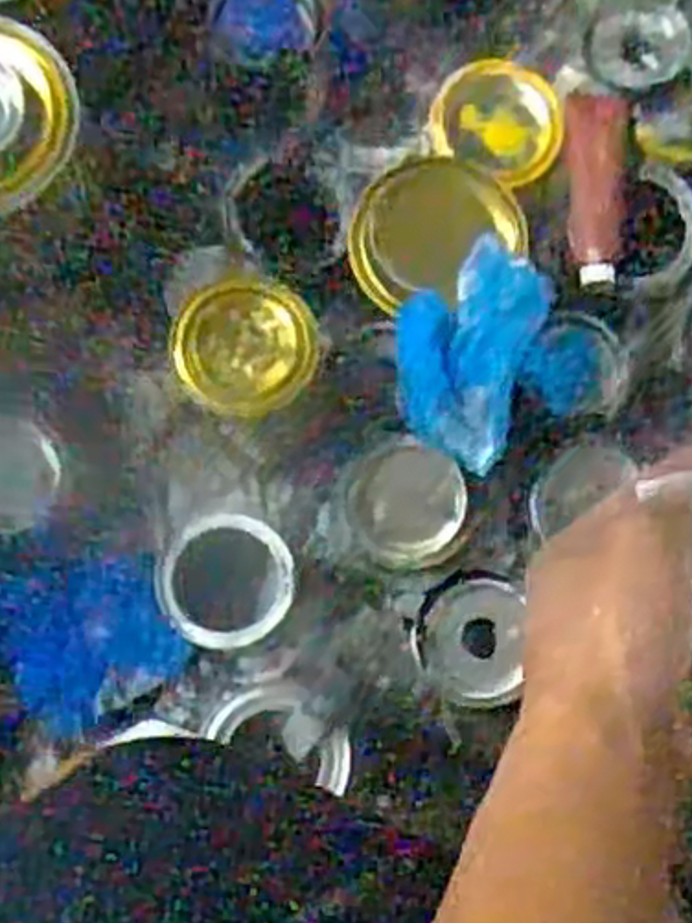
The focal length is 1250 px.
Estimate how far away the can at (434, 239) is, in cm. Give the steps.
Edges: (359, 289), (513, 194)
Real span ≈ 10.1 cm
Span in pixels = √((513 - 359)² + (289 - 194)²) = 181 px
Depth = focal length · real span / span in pixels = 1250 · 10.1 / 181 = 69.8 cm
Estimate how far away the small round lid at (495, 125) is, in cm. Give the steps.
Edges: (438, 91), (560, 155)
Real span ≈ 7.9 cm
Span in pixels = √((560 - 438)² + (155 - 91)²) = 138 px
Depth = focal length · real span / span in pixels = 1250 · 7.9 / 138 = 71.6 cm
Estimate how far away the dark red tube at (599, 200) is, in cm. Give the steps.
Edges: (597, 92), (589, 287)
Real span ≈ 11.0 cm
Span in pixels = √((597 - 589)² + (287 - 92)²) = 195 px
Depth = focal length · real span / span in pixels = 1250 · 11.0 / 195 = 70.5 cm
